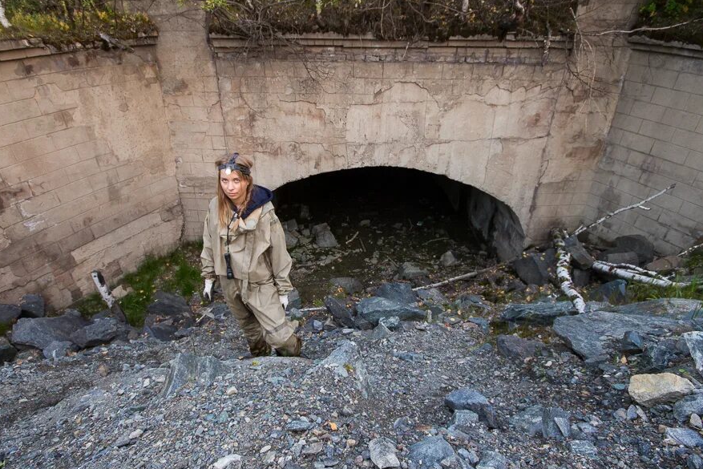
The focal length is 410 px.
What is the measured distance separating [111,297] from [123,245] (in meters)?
0.76

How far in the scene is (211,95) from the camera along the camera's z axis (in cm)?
543

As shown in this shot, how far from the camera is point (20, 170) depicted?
4.29 metres

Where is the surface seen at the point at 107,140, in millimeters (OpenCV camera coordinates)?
(-3055, -1173, 5030)

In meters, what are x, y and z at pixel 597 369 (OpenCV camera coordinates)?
(1.80, 0.99, 3.11)

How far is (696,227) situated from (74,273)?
7.70 meters

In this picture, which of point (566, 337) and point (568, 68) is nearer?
point (566, 337)

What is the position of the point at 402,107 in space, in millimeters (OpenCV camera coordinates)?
(658, -1675, 5356)

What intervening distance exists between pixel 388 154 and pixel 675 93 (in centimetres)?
351

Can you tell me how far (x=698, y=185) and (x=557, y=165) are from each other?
1.58 meters

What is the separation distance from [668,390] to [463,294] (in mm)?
3069

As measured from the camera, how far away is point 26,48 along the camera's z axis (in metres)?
4.04

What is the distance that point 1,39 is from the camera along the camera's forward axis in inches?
151

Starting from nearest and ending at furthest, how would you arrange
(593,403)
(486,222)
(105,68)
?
(593,403), (105,68), (486,222)

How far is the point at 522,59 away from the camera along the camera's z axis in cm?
517

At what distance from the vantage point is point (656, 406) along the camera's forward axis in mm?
2682

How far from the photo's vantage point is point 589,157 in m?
5.97

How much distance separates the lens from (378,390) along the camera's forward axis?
2.98 meters

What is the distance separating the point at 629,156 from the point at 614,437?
174 inches

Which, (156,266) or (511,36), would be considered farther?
(156,266)

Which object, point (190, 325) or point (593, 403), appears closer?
point (593, 403)

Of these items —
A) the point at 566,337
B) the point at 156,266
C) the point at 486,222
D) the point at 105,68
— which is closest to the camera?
the point at 566,337

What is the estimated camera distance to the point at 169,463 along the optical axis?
2.28 meters
